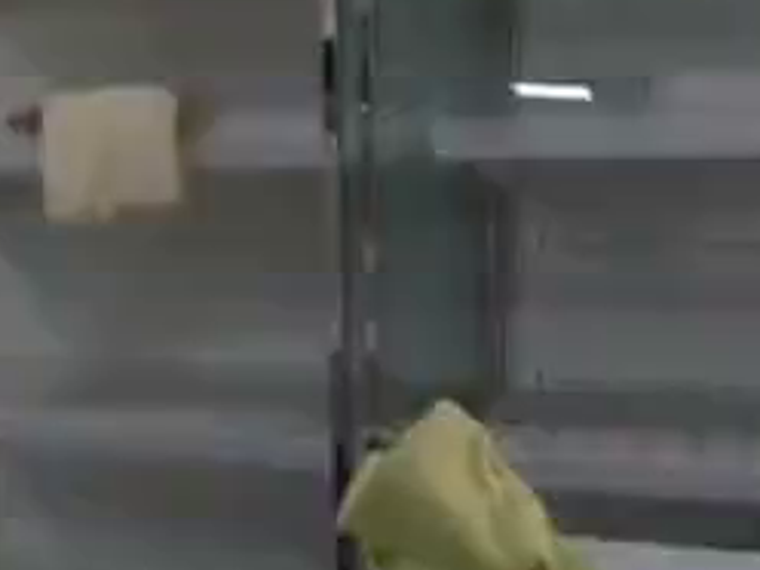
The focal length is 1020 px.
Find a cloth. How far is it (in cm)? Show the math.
Pixel: (108, 142)
Endpoints: (108, 90), (114, 216)
Span in pixels = √((114 − 108)² + (216 − 90)²) = 126 px
True span ≈ 14.8 cm
Distance from the camera = focal length × true span ÷ span in pixels = 1020 × 14.8 ÷ 126 = 119.8 cm
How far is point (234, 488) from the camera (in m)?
1.605
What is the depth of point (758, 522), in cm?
137.5
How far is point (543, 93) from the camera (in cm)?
143.4
